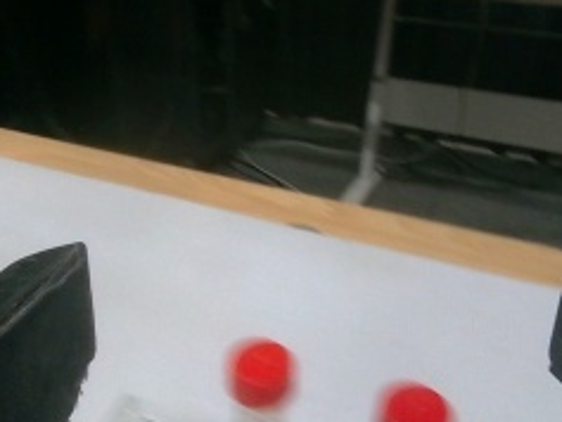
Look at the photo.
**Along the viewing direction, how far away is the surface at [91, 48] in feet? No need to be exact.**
5 ft.

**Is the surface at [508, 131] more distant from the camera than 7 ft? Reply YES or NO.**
NO.

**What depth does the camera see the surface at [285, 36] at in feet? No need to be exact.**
7 ft.

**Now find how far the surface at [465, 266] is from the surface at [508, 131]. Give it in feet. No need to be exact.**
4 ft.

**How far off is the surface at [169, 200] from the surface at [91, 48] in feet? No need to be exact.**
4 ft.

